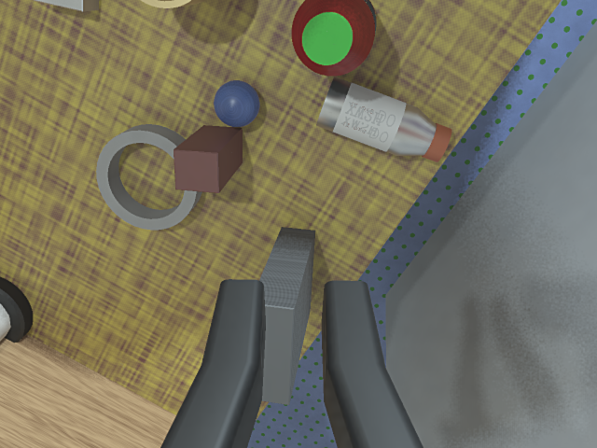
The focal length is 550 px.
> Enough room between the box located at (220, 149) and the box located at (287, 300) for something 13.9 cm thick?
Nope.
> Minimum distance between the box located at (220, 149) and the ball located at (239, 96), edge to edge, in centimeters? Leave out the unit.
0.6
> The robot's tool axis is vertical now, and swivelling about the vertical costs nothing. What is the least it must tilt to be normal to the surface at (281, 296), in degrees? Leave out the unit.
90
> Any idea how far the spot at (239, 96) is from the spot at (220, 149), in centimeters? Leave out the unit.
5.2
